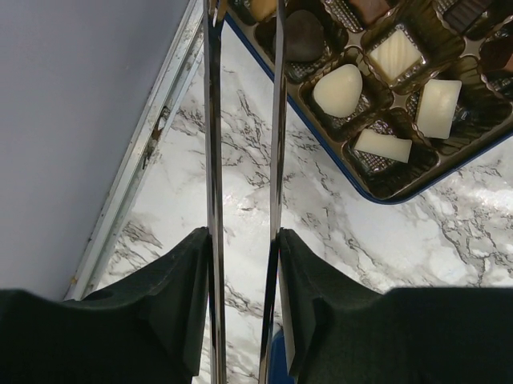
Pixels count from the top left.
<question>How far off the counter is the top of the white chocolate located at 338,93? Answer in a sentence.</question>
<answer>The top of the white chocolate located at 338,93 is 28 mm above the counter.</answer>
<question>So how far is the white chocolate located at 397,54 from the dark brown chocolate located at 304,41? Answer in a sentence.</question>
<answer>The actual distance between the white chocolate located at 397,54 and the dark brown chocolate located at 304,41 is close to 62 mm.</answer>
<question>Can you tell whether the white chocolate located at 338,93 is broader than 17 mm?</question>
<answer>Yep.</answer>
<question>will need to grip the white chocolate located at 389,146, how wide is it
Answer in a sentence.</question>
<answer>To grasp the white chocolate located at 389,146, the gripper must open about 14 mm.</answer>
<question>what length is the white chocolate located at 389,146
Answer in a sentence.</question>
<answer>End to end, the white chocolate located at 389,146 spans about 34 mm.</answer>
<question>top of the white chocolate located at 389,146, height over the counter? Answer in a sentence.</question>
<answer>Measured up from the counter, the highest point of the white chocolate located at 389,146 is at 25 mm.</answer>
